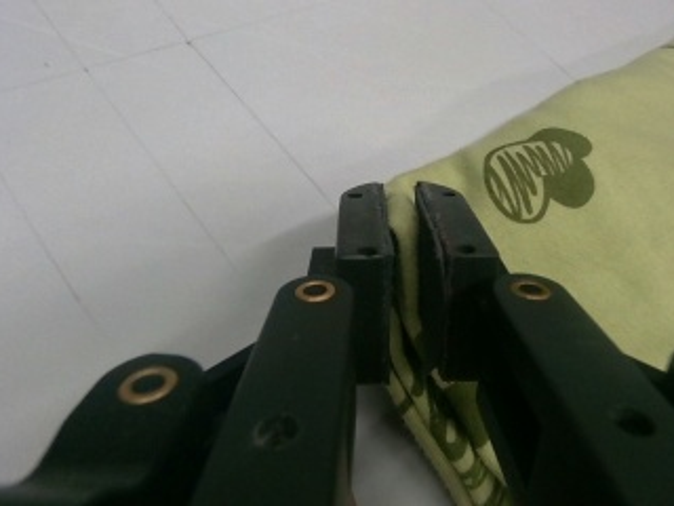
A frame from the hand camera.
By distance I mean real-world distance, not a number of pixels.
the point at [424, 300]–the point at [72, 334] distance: 7.1 cm
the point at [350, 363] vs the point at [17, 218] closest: the point at [350, 363]
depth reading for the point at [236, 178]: 12.3 cm
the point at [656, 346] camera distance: 8.7 cm
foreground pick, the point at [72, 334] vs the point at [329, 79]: the point at [72, 334]
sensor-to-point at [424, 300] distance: 8.6 cm
